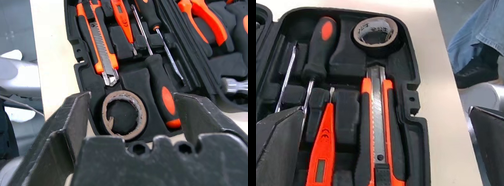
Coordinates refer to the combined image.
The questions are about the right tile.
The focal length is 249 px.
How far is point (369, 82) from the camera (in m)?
0.230
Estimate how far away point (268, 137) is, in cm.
7.1
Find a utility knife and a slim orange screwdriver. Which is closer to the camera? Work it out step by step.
Utility knife: pixel (380, 146), depth ~ 19.2 cm
Slim orange screwdriver: pixel (317, 183), depth ~ 17.0 cm
Compare the depths: 17.0 < 19.2
Answer: slim orange screwdriver
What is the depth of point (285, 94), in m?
0.212
